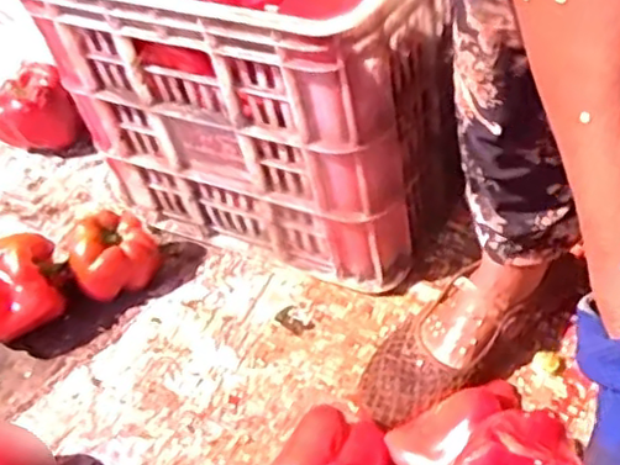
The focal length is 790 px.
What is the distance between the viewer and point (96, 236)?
0.789 meters

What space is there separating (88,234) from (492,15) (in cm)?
49.0

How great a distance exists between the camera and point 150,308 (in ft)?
2.674

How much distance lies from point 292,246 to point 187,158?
0.425 feet

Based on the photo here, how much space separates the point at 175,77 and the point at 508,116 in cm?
33.8

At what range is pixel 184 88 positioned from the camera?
72.6 centimetres

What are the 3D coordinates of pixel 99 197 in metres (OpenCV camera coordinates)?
(-0.234, -0.037, 0.955)

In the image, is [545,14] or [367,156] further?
[367,156]

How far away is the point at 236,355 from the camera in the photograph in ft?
2.474

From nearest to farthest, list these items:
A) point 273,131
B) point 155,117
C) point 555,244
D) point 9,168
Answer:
1. point 555,244
2. point 273,131
3. point 155,117
4. point 9,168

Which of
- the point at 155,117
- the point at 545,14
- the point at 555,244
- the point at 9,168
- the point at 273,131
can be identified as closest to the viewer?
the point at 545,14

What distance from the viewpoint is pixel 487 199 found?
1.922 feet

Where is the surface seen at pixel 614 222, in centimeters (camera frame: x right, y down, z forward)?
(12.3, -0.4, 30.6)

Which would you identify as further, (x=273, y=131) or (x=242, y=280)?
(x=242, y=280)

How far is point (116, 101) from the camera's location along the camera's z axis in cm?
78.0

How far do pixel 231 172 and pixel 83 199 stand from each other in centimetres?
26.8

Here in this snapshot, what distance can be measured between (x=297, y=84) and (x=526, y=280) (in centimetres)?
25.1

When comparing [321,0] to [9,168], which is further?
[9,168]

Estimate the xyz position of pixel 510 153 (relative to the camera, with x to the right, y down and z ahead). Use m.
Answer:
(0.136, -0.053, 0.525)

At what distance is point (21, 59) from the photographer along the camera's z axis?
3.959 ft

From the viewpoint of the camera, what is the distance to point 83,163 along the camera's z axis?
39.62 inches

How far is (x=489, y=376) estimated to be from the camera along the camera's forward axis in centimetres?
66.0

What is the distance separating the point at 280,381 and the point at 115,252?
0.680 feet
